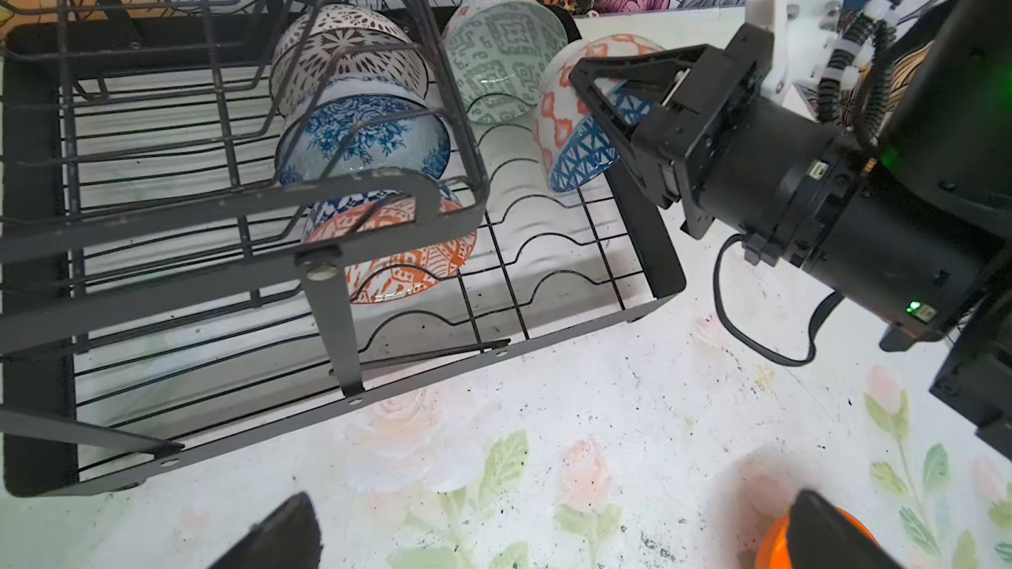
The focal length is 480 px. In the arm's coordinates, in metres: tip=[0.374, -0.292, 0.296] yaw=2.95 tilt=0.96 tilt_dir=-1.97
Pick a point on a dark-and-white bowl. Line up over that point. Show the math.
Dark-and-white bowl: pixel (348, 46)
Spot straight below the gripper: (438, 513)
Error right in the image ≈ -0.095 m
Error up in the image ≈ 0.264 m
Image right, in the arm's axes = (cos(yaw), sin(yaw)) = (cos(2.95), sin(2.95)) = (-0.982, 0.190)
Image up, in the arm's axes = (-sin(yaw), cos(yaw)) = (-0.190, -0.982)
Move = error right × image right + error up × image up = -0.095 × (-0.982, 0.190) + 0.264 × (-0.190, -0.982) = (0.043, -0.277) m
Goal = tip + move = (0.374, -0.292) + (0.043, -0.277) = (0.417, -0.569) m
Distance to move = √(0.043² + (-0.277)²) = 0.280 m
Already lined up (within 0.02 m)? 0.280 ≥ 0.02, so no
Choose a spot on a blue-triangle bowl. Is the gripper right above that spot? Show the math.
Blue-triangle bowl: pixel (577, 153)
Spot straight below the gripper: (438, 513)
Error right in the image ≈ 0.053 m
Error up in the image ≈ 0.187 m
Image right, in the arm's axes = (cos(yaw), sin(yaw)) = (cos(2.95), sin(2.95)) = (-0.982, 0.190)
Image up, in the arm's axes = (-sin(yaw), cos(yaw)) = (-0.190, -0.982)
Move = error right × image right + error up × image up = 0.053 × (-0.982, 0.190) + 0.187 × (-0.190, -0.982) = (-0.088, -0.174) m
Goal = tip + move = (0.374, -0.292) + (-0.088, -0.174) = (0.286, -0.466) m
Distance to move = √((-0.088)² + (-0.174)²) = 0.195 m
Lined up (within 0.02 m)? 0.195 ≥ 0.02, so no
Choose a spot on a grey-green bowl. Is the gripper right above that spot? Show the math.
Grey-green bowl: pixel (504, 53)
Spot straight below the gripper: (438, 513)
Error right in the image ≈ 0.021 m
Error up in the image ≈ 0.366 m
Image right, in the arm's axes = (cos(yaw), sin(yaw)) = (cos(2.95), sin(2.95)) = (-0.982, 0.190)
Image up, in the arm's axes = (-sin(yaw), cos(yaw)) = (-0.190, -0.982)
Move = error right × image right + error up × image up = 0.021 × (-0.982, 0.190) + 0.366 × (-0.190, -0.982) = (-0.090, -0.355) m
Goal = tip + move = (0.374, -0.292) + (-0.090, -0.355) = (0.284, -0.647) m
Distance to move = √((-0.090)² + (-0.355)²) = 0.366 m
Lined up (within 0.02 m)? 0.366 ≥ 0.02, so no
